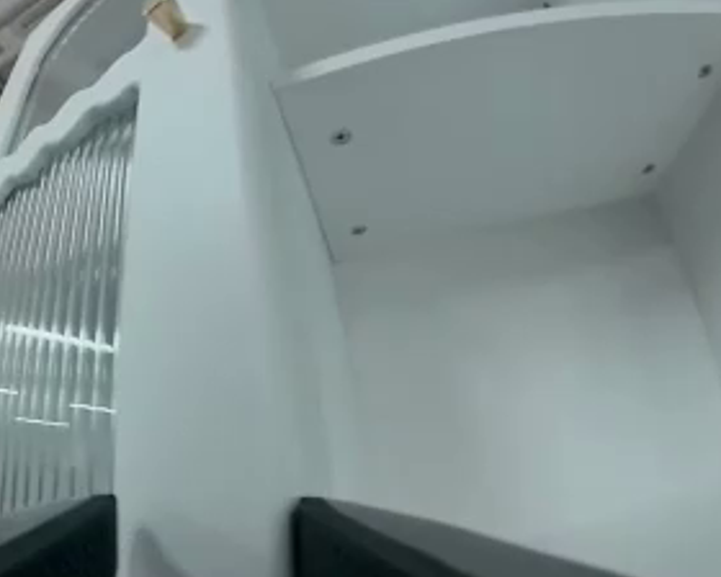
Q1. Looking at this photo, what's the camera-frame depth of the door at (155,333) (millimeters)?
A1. 108

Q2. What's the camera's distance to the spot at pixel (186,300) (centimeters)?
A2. 11.2

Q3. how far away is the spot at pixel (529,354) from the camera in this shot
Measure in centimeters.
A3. 38.7

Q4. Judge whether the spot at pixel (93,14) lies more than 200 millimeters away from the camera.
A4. Yes.

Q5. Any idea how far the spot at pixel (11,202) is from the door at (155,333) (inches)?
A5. 9.0

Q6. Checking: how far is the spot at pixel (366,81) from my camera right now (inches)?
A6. 9.4

